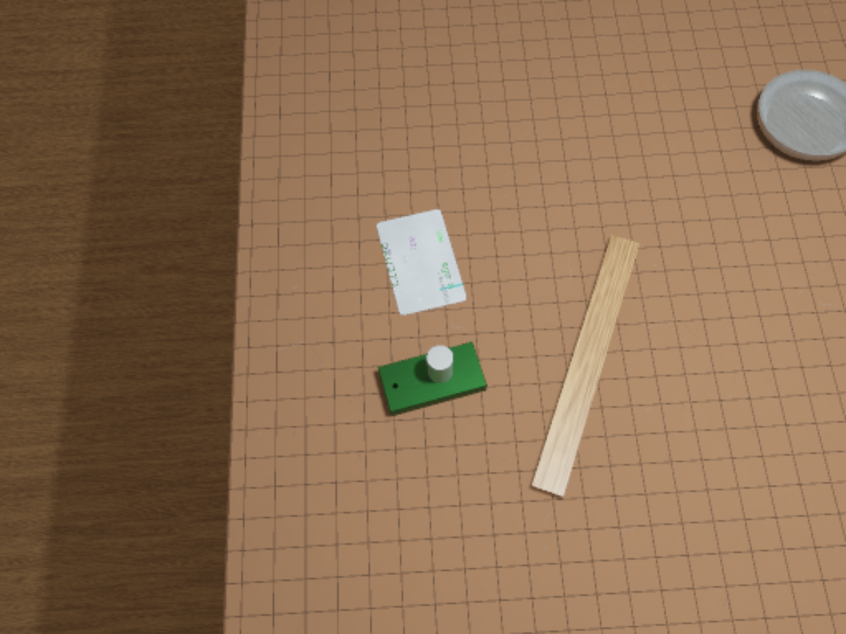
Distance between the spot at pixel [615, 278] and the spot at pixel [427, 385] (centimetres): 17
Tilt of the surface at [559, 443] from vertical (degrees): 90
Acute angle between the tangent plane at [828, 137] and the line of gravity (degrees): 90
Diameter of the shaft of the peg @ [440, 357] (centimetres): 2
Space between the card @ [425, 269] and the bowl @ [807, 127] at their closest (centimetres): 28
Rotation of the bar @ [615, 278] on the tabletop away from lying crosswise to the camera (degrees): 70
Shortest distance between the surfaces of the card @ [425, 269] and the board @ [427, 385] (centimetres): 4
